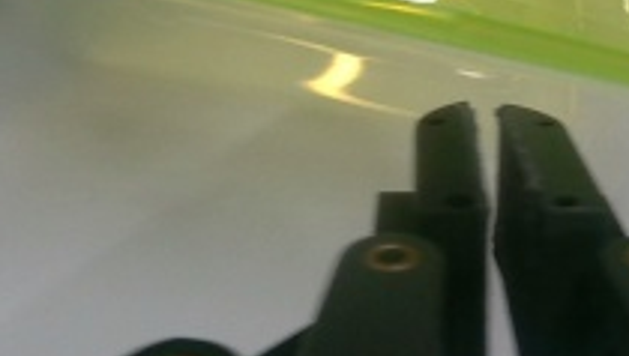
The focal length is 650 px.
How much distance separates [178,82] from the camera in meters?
0.144

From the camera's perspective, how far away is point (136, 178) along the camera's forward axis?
134mm

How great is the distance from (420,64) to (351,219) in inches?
1.75

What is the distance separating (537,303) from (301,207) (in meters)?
0.066

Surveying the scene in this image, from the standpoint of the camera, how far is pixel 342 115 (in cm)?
14.7

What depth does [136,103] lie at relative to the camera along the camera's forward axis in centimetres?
14.1

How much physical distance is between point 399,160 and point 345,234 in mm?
22

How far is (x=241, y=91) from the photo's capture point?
0.146 meters

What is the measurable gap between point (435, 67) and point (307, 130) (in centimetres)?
3.7

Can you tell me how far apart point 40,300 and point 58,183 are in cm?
2.2

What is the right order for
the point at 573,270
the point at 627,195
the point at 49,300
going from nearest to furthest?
the point at 573,270, the point at 49,300, the point at 627,195

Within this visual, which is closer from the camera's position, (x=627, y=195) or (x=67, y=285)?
(x=67, y=285)

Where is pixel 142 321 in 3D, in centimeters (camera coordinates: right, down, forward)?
(-3.0, 2.6, 12.3)

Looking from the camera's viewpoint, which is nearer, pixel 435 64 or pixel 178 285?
pixel 178 285

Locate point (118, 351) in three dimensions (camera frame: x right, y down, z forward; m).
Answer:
(-0.033, 0.030, 0.121)

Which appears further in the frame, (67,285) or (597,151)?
(597,151)

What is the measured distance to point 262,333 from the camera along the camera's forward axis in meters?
0.125

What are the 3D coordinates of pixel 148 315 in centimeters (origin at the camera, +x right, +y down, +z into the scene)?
(-2.9, 2.5, 12.4)

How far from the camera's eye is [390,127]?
14.7 cm

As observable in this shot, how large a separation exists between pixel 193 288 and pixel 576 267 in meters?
0.075

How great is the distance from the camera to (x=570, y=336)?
0.078 metres

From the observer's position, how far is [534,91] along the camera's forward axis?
15.9 cm

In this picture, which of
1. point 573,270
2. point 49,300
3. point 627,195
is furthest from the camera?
point 627,195
